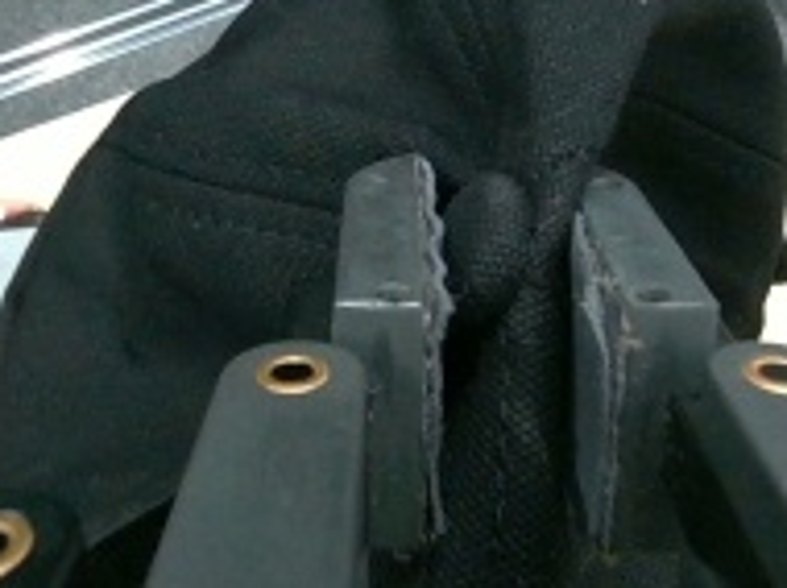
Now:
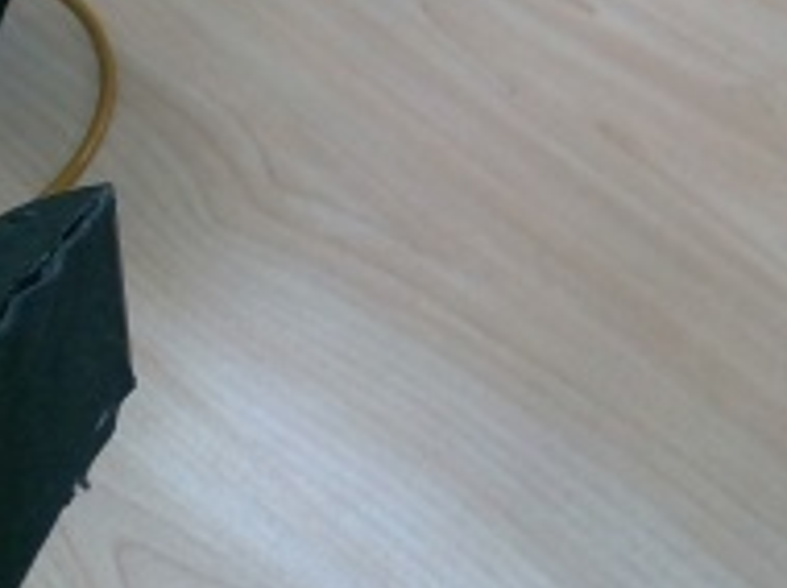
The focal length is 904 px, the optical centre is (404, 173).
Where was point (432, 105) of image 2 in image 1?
out of view
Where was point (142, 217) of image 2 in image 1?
out of view
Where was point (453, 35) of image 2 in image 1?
out of view
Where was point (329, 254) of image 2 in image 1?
out of view
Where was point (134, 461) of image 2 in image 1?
out of view
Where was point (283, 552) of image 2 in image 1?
out of view
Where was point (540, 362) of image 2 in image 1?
out of view
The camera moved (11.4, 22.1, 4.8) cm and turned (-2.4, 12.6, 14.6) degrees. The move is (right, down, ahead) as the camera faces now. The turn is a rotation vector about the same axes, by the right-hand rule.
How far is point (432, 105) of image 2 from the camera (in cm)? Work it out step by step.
Match in image 1: out of view, so can't triangulate
Depth by eye ≈ 34.8 cm
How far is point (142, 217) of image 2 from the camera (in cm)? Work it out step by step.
Match in image 1: out of view, so can't triangulate
Depth by eye ≈ 30.5 cm
